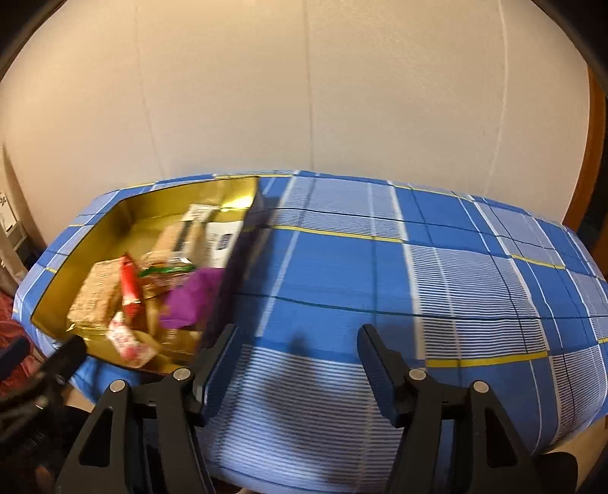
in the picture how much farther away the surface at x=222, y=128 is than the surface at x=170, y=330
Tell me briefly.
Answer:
by 0.232 m
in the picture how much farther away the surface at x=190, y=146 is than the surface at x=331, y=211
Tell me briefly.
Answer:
by 0.136 m
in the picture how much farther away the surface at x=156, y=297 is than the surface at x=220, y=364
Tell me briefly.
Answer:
by 0.115 m
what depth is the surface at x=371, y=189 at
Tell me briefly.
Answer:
Depth: 0.357 m.
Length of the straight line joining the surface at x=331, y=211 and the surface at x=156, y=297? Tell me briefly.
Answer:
Just about 0.243 m.
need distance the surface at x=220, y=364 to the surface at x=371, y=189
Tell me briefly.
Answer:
Roughly 0.354 m in a straight line.
